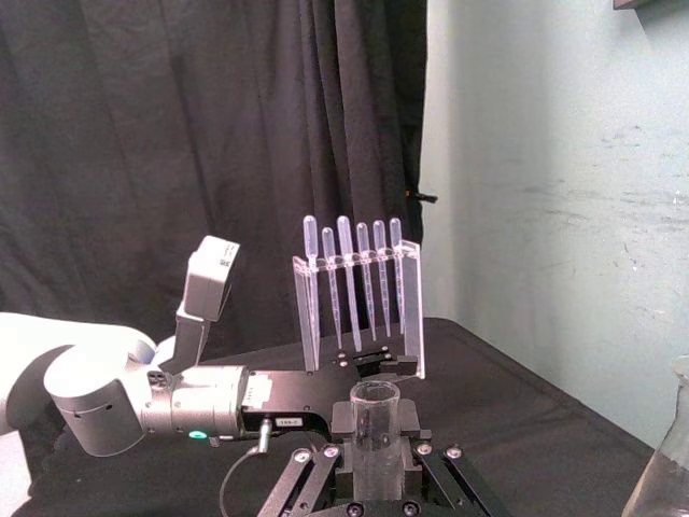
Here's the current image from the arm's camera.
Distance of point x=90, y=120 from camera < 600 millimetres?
no
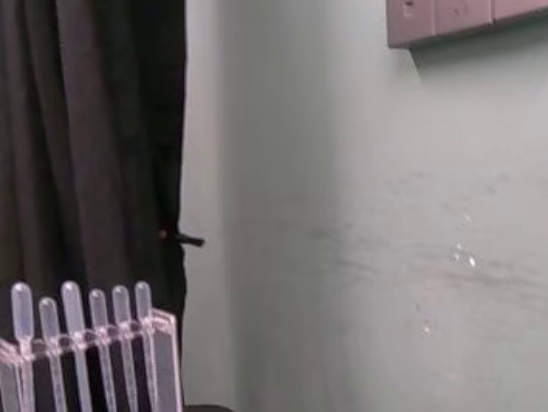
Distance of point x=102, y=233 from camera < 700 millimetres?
no
